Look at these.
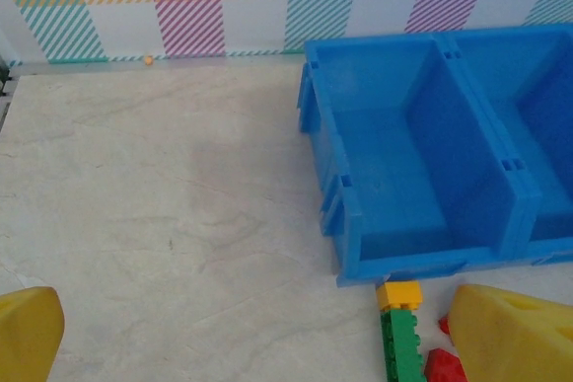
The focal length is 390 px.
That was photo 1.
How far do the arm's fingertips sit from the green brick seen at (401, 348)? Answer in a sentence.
It's 29.6cm.
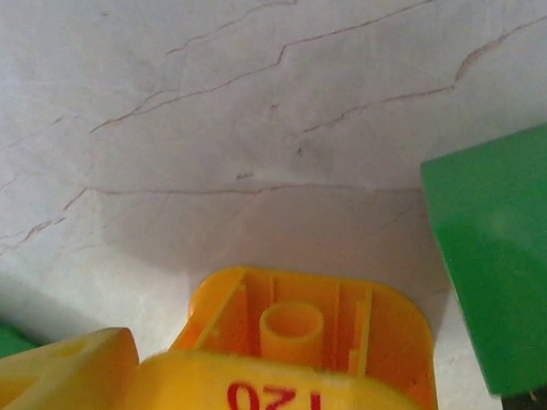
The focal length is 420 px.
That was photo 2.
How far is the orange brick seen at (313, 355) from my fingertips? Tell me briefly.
About 0.7cm.
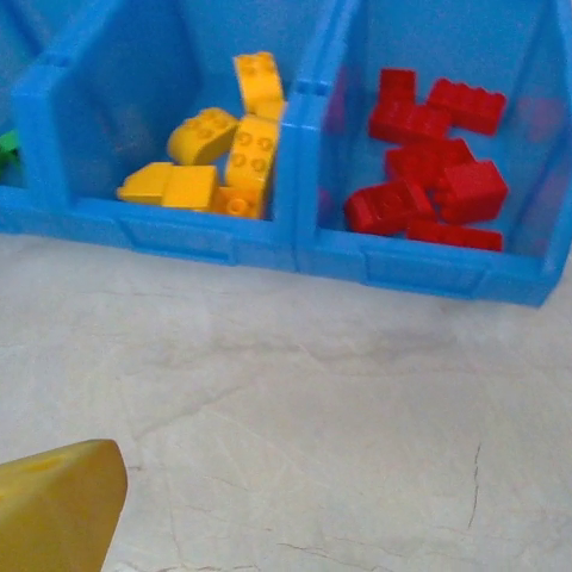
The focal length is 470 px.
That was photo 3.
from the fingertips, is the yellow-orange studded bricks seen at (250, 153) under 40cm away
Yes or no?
yes
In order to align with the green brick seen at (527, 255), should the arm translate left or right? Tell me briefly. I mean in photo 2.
From what I can see, right.
